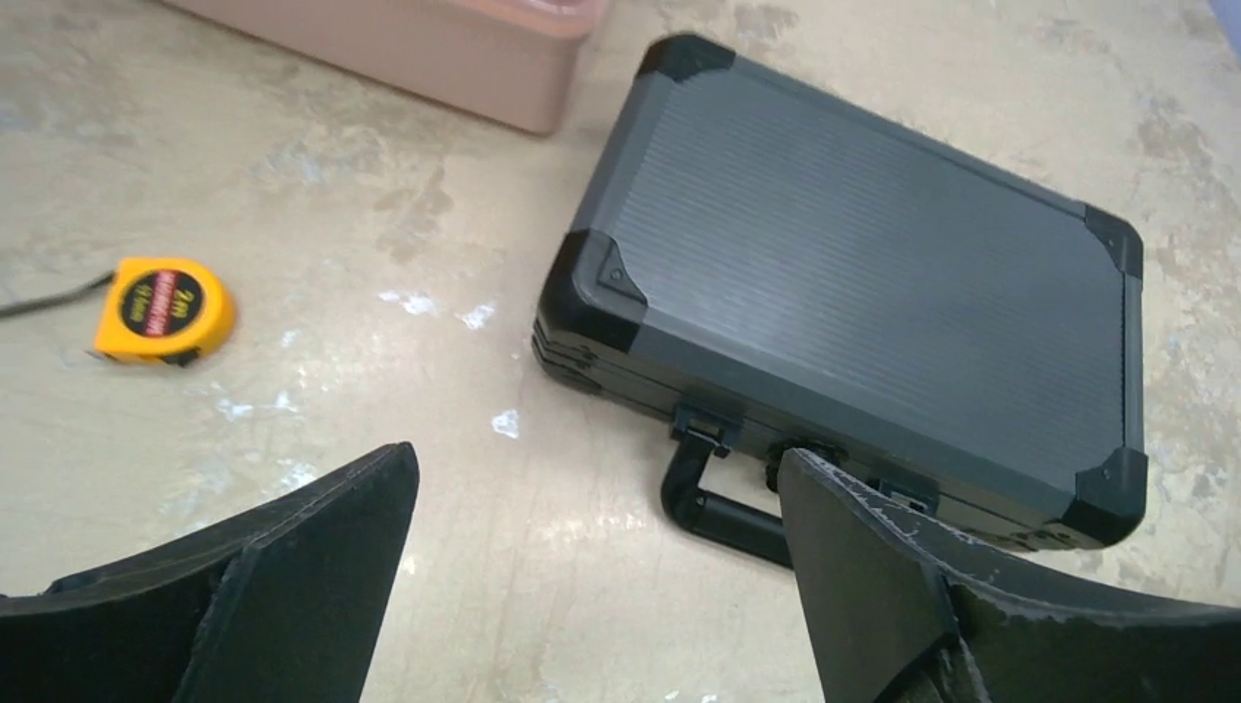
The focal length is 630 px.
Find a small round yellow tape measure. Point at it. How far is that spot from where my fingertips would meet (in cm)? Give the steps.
Where the fingertips would meet: at (596, 460), depth ≈ 14.8 cm
Small round yellow tape measure: at (170, 314), depth ≈ 33.1 cm
Ahead = object depth - fingertip depth = 33.1 - 14.8 = 18.3 cm
Right of the fingertips ≈ -23.7 cm
Down from the fingertips ≈ -4.7 cm
Total distance = √(ahead² + right² + down²) = √(18.3² + (-23.7)² + (-4.7)²) = 30.3 cm
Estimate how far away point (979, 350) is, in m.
0.331
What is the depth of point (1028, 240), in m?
0.364
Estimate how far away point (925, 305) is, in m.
0.334
